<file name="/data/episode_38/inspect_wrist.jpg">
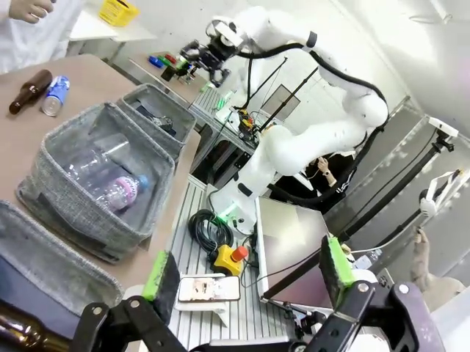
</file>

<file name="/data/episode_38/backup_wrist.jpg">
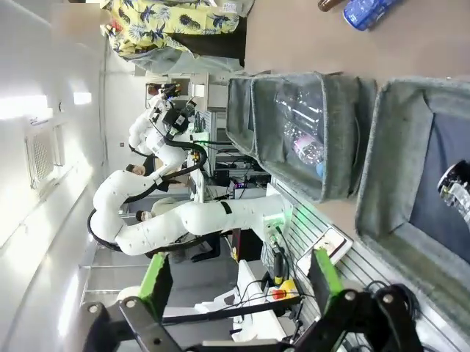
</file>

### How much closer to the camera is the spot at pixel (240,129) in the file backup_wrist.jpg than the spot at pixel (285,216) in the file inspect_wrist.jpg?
17 centimeters

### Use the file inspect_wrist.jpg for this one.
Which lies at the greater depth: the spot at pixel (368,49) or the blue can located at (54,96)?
the spot at pixel (368,49)

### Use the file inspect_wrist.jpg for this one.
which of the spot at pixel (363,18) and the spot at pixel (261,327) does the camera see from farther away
the spot at pixel (363,18)

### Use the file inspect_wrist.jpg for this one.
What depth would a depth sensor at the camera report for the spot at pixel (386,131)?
309 centimeters

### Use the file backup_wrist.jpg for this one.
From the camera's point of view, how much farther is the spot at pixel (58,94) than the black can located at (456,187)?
280 centimeters

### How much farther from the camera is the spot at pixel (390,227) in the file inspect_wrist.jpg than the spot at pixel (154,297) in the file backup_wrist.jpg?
242 centimeters

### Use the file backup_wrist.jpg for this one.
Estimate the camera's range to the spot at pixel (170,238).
93 centimeters

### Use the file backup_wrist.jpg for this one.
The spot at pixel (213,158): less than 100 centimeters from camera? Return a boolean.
false

